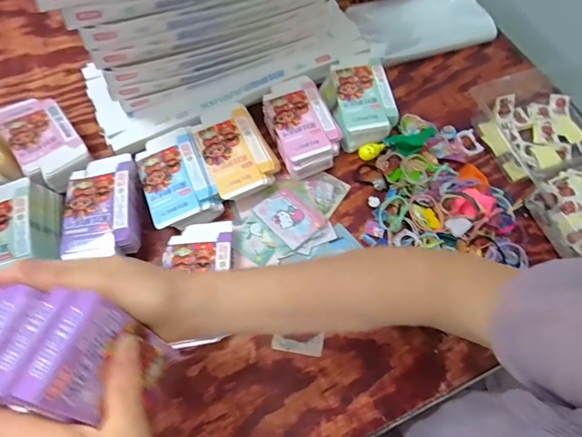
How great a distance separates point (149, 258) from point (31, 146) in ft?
0.772

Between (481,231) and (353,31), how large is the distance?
1.281ft

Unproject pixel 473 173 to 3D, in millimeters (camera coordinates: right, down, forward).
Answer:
(260, -64, 542)

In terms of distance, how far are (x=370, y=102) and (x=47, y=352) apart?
20.21 inches

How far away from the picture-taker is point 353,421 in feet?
1.452

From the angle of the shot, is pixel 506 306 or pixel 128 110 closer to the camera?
pixel 506 306

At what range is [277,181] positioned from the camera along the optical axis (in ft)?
1.876

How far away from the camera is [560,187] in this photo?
0.513 metres

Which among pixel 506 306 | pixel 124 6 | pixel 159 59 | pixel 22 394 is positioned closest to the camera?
pixel 22 394

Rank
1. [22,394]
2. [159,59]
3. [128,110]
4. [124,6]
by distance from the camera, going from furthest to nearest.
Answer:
[128,110] > [159,59] > [124,6] > [22,394]

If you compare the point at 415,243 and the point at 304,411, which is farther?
the point at 415,243

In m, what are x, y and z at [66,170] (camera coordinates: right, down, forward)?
(-0.317, -0.068, 0.539)

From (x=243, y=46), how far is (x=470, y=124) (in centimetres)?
37.2

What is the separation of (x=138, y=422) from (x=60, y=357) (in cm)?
6.4

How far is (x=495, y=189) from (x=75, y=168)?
599 mm

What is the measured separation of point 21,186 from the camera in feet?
1.690

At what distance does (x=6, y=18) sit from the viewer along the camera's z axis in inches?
28.67

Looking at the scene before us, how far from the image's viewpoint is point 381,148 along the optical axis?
580 mm

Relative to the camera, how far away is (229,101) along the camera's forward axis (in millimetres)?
595

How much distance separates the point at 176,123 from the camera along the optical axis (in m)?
0.578

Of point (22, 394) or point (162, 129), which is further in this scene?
point (162, 129)

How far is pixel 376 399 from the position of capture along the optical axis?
449 millimetres

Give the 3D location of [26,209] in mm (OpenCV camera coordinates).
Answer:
(-346, -12, 499)
